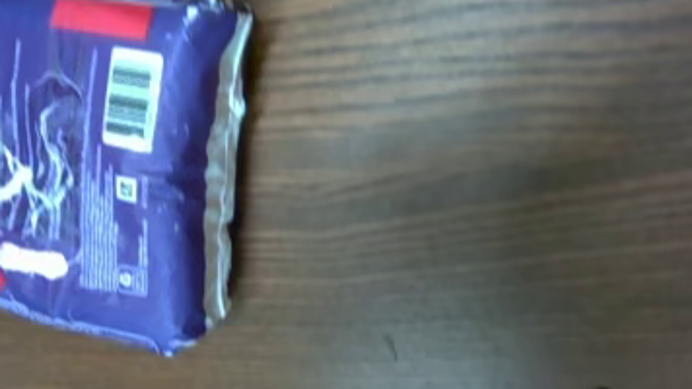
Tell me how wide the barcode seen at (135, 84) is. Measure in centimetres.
1.8 centimetres.
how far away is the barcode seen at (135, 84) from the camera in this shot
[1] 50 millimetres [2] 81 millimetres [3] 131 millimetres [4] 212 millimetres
4
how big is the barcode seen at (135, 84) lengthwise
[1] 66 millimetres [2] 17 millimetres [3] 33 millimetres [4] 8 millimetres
3
